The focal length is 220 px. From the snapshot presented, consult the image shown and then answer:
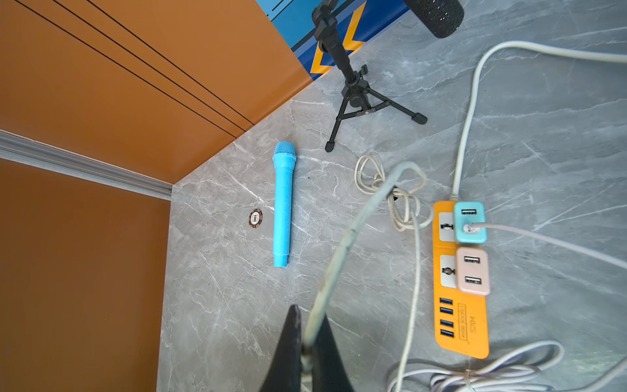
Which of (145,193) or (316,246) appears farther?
(145,193)

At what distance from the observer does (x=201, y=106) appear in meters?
0.540

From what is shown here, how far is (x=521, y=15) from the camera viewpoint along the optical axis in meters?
0.319

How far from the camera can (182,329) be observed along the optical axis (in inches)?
20.92

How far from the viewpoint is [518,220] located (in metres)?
0.263

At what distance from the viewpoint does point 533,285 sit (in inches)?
9.55

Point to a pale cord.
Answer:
[342, 247]

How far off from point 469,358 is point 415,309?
69mm

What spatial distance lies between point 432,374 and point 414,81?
404 mm

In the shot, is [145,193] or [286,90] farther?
[145,193]

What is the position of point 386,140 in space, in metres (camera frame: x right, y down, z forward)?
(0.138, -0.083, 0.380)

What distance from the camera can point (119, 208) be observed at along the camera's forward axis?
643mm

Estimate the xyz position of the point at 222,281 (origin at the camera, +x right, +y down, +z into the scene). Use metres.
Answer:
(-0.191, 0.191, 0.500)

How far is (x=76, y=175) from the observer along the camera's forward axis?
0.585m

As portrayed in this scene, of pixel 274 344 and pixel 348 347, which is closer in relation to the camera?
pixel 348 347

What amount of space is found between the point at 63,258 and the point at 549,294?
2.873 ft

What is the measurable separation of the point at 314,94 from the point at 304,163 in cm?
15.8

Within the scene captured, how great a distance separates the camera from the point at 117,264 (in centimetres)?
59.2
